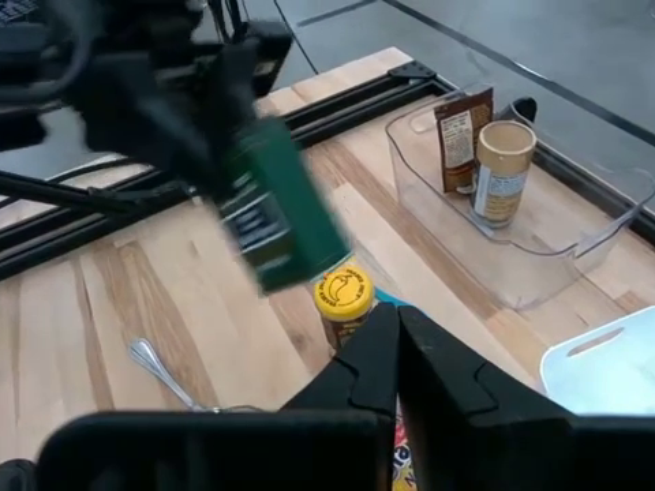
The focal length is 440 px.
How much extra depth does the yellow-capped bottle @ (344, 295) have over the spot at pixel (580, 419)?
A: 175 millimeters
B: 93 millimeters
C: 327 millimeters
C
Where along the depth axis is the spot at pixel (378, 205), counting from the camera?
A: 878 millimeters
B: 1333 millimeters
C: 579 millimeters
C
How far apart are the spot at pixel (580, 419) and the yellow-capped bottle @ (344, 295) in real space, point to point?
A: 328 millimeters
B: 598 millimeters
C: 1092 millimeters
D: 1994 millimeters
A
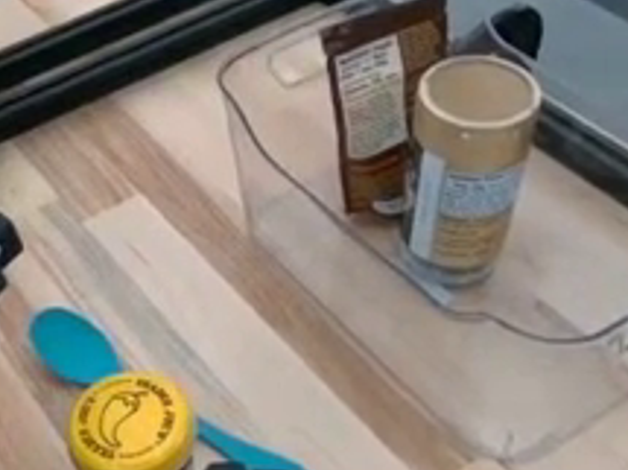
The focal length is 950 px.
Where along the depth axis is the spot at pixel (404, 249), counting from the camera?
A: 331 millimeters
B: 561 millimeters
B
How far apart are the spot at pixel (311, 10) and the spot at pixel (182, 13) in real space, point to point?
A: 98 millimeters
B: 179 millimeters
A
